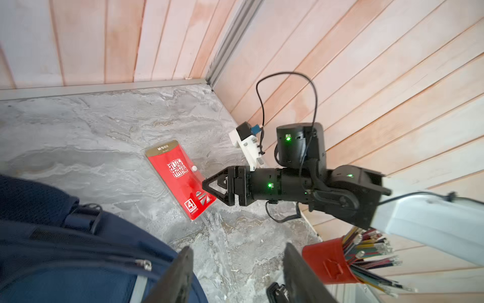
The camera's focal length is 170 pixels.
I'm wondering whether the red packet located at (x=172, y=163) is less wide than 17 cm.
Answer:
yes
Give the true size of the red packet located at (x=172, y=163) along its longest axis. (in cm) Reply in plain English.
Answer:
The object referred to as the red packet located at (x=172, y=163) is roughly 16.3 cm long.
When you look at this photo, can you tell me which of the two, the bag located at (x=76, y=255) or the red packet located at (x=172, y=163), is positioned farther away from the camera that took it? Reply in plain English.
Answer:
Comparing the bag located at (x=76, y=255) with the red packet located at (x=172, y=163), the object at greater depth is the red packet.
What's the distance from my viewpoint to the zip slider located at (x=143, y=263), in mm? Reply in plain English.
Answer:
The zip slider located at (x=143, y=263) sits 200 mm from the camera.
